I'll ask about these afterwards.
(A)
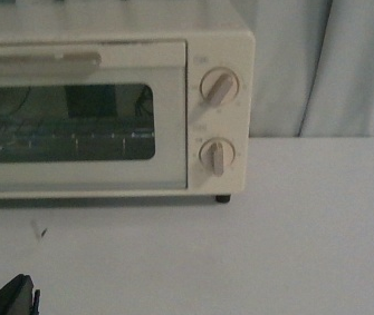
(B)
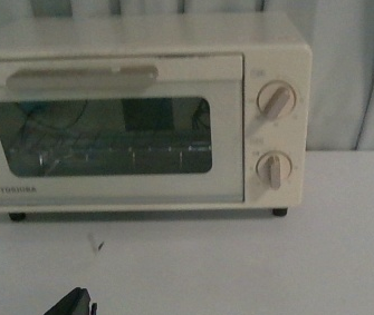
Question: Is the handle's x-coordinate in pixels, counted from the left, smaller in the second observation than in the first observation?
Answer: no

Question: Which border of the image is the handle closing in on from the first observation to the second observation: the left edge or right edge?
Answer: right edge

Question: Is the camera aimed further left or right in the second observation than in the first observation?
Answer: left

